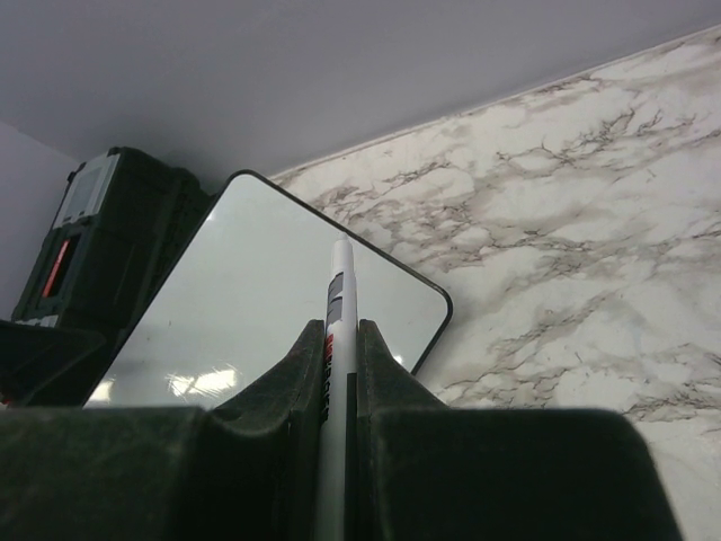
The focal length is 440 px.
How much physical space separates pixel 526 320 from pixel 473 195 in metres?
0.17

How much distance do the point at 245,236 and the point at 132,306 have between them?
0.24 metres

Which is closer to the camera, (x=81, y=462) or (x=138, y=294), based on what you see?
(x=81, y=462)

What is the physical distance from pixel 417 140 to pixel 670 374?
16.53 inches

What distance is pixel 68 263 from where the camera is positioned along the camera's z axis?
61.2 centimetres

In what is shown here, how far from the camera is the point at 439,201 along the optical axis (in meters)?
0.56

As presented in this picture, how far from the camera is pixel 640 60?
492mm

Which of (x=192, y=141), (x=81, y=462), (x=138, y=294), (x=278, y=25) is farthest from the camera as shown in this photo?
(x=192, y=141)

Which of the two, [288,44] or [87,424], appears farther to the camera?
[288,44]

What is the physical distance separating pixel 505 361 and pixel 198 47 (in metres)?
0.52

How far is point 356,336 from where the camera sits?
0.13 m

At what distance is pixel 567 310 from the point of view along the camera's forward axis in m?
0.43

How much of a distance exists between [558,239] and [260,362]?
34.4 centimetres

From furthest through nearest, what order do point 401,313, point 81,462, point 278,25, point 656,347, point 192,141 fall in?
1. point 192,141
2. point 278,25
3. point 401,313
4. point 656,347
5. point 81,462

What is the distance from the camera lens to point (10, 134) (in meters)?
0.71

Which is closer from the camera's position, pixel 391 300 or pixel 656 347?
pixel 656 347

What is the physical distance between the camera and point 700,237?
0.39 m

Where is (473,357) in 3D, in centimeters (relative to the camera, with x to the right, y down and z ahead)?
(11.5, 8.9, 46.3)

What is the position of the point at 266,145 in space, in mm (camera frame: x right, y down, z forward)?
(-158, -207, 720)

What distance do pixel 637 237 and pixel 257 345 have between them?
401 millimetres

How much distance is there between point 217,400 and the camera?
48.3 centimetres

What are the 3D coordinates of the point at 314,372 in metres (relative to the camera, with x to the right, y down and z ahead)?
(-0.011, 0.023, 0.103)

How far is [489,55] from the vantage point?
1.731 ft
